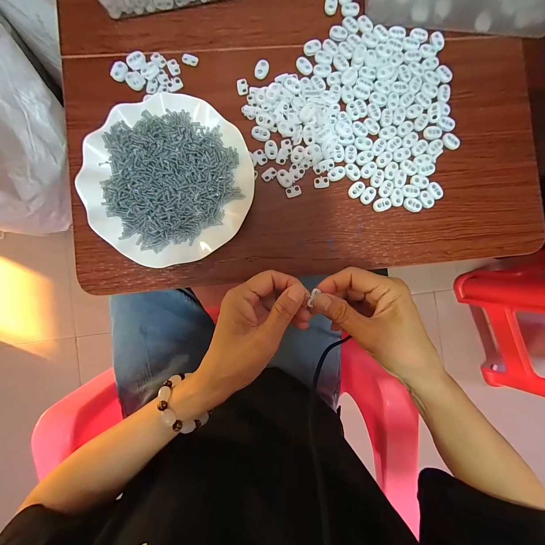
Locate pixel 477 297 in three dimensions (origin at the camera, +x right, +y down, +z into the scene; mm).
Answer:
(661, 80, 793)

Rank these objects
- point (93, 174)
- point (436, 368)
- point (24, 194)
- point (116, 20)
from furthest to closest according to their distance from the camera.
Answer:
point (24, 194) → point (116, 20) → point (93, 174) → point (436, 368)

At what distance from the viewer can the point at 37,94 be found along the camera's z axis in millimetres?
513

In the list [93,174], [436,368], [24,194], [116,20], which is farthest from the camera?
[24,194]

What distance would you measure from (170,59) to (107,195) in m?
0.187

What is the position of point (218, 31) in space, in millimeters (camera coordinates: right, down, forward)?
(-69, -305, 313)

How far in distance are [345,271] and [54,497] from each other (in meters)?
0.337

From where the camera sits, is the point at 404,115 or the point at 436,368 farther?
the point at 404,115

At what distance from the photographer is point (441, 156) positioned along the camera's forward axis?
0.318m

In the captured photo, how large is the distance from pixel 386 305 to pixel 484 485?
0.217m

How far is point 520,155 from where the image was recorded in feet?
1.033

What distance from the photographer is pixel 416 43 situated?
1.026 feet

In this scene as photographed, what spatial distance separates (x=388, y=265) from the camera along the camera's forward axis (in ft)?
1.012

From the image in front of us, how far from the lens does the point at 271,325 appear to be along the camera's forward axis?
0.207 metres

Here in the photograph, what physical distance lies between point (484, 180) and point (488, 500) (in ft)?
1.166

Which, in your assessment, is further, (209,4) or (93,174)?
(209,4)

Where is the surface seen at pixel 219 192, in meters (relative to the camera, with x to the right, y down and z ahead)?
(-0.061, -0.093, 0.285)

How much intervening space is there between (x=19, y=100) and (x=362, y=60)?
65.6 centimetres

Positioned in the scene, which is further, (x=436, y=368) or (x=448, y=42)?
(x=448, y=42)

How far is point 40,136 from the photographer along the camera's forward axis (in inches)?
20.73

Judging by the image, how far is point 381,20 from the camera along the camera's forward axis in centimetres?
31.0

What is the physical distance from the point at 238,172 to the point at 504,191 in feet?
1.123

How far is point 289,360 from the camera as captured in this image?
0.414m
